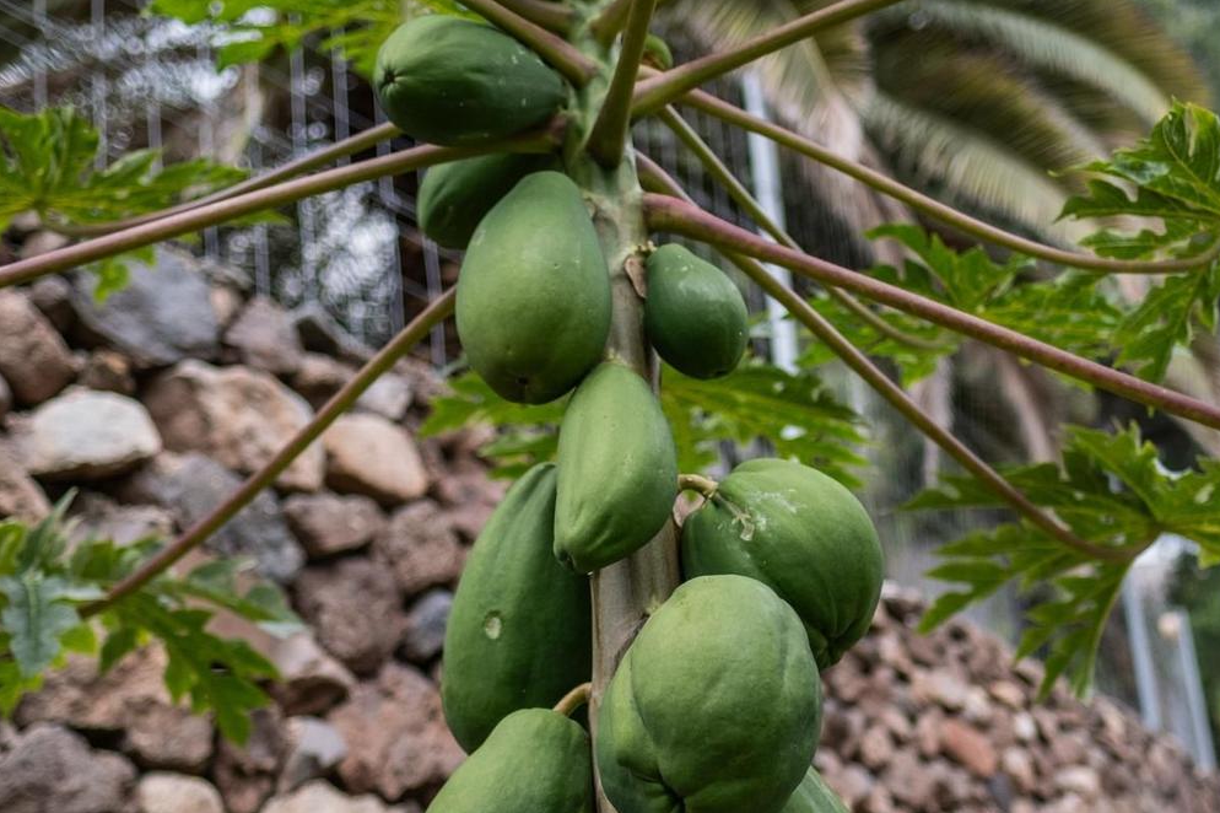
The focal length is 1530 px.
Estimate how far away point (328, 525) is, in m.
3.605
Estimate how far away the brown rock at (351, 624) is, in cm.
357.2
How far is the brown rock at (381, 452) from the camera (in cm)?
379.3
